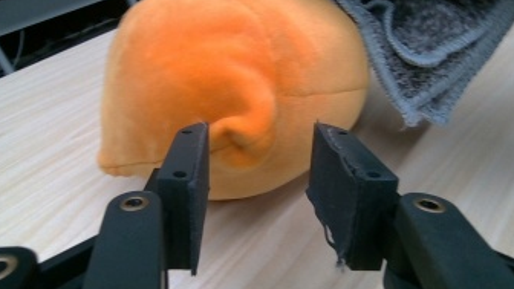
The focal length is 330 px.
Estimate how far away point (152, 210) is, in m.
0.071
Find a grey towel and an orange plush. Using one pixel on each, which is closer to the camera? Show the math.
Grey towel: pixel (433, 29), depth ≈ 15.2 cm
Orange plush: pixel (237, 55), depth ≈ 13.0 cm
Compare the depths: 13.0 < 15.2
Answer: orange plush
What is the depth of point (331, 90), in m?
0.143
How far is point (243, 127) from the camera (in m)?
0.124
